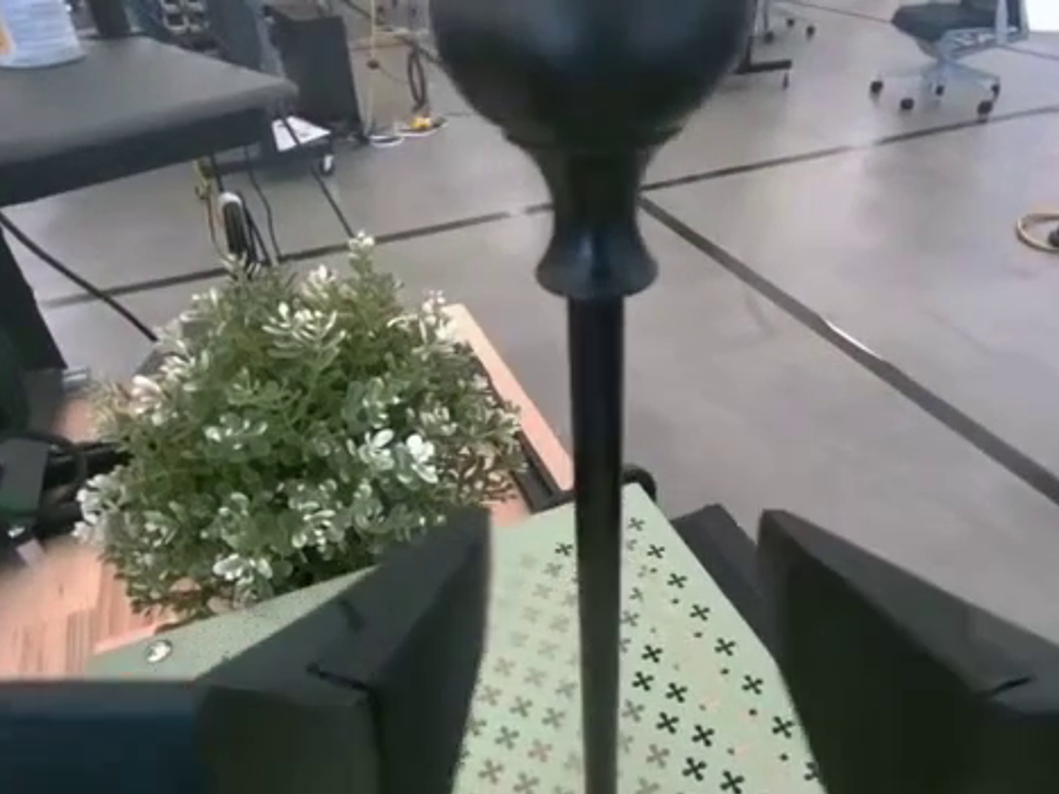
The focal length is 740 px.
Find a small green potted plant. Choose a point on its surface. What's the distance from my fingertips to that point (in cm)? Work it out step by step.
Where the fingertips would meet: at (627, 537), depth ≈ 10.9 cm
Small green potted plant: at (316, 427), depth ≈ 28.7 cm
Forward = object depth − fingertip depth = 28.7 − 10.9 = 17.8 cm
Right of the fingertips ≈ -10.4 cm
Down from the fingertips ≈ -1.2 cm
Total distance = √(forward² + right² + down²) = √(17.8² + (-10.4)² + (-1.2)²) = 20.7 cm
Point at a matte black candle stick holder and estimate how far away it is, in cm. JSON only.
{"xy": [588, 71], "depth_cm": 6.3}
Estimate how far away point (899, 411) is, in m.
1.908
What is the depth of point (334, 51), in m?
3.405
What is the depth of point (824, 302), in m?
2.363
